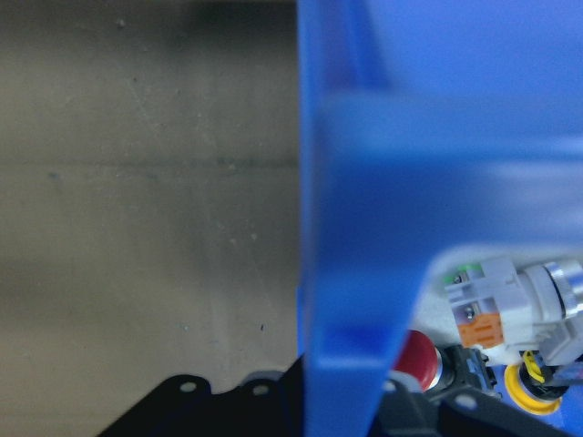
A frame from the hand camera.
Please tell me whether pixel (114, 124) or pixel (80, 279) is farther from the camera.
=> pixel (80, 279)
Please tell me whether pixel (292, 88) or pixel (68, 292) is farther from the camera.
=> pixel (68, 292)
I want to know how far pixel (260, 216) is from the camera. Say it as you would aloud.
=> eleven inches
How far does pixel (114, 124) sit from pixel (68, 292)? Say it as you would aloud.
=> five inches
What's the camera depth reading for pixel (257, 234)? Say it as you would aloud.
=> twelve inches
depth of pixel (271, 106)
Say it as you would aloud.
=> ten inches
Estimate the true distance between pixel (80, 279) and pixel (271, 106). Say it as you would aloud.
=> seven inches
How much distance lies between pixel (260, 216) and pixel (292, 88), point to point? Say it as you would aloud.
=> three inches
